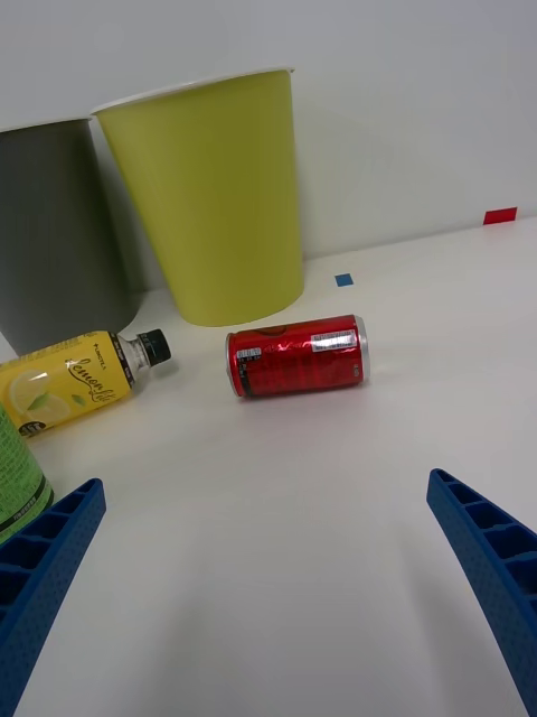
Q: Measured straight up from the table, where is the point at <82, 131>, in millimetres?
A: about 214 millimetres
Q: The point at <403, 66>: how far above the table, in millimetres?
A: about 211 millimetres
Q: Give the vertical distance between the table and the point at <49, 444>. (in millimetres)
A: about 0 millimetres
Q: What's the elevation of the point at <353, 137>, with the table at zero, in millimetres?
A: about 146 millimetres
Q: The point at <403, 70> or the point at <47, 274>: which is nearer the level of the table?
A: the point at <47, 274>
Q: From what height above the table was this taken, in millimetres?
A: about 203 millimetres
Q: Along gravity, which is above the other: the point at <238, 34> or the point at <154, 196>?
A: the point at <238, 34>
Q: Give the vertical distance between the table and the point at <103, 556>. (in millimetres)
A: about 0 millimetres
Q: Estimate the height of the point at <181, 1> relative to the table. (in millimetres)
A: about 314 millimetres
